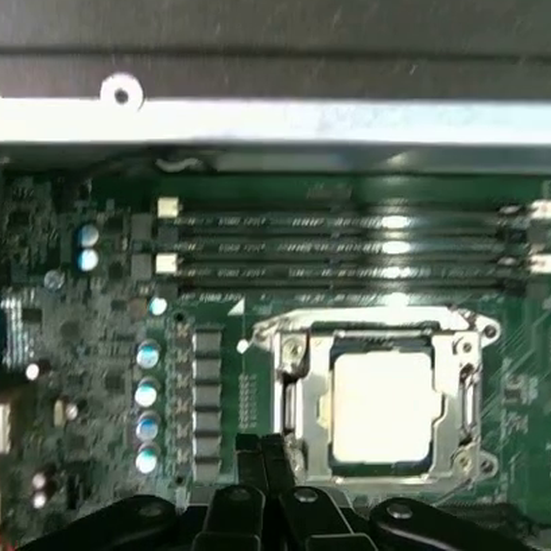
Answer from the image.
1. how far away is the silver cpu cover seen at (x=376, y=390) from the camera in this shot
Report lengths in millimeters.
207 mm
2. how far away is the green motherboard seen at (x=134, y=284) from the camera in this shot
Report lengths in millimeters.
211 mm
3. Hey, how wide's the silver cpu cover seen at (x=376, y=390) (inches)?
3.2 in
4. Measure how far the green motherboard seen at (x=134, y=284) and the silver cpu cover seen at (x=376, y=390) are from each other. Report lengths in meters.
0.103 m
